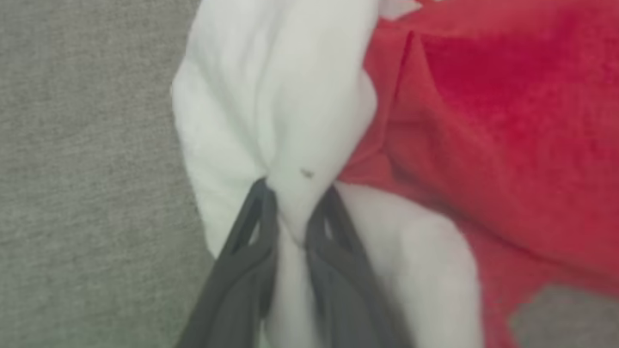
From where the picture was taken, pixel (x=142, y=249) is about 117 millimetres away.
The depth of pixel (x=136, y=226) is 119 millimetres.
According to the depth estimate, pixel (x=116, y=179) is 124 millimetres from the camera.
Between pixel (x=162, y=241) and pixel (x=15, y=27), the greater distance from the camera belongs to pixel (x=15, y=27).
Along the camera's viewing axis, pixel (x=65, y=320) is 109 millimetres out.
